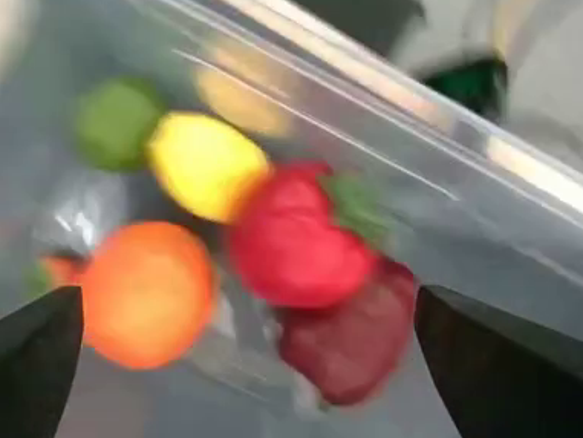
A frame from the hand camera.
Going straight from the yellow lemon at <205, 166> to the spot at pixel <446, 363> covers 0.172 m.
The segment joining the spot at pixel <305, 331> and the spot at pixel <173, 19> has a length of 0.186 m.
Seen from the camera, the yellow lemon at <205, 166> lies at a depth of 0.247 m.
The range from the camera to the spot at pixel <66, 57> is 0.270 m.
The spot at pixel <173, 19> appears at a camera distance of 0.276 m.
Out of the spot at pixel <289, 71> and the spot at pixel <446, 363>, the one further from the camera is the spot at pixel <289, 71>.
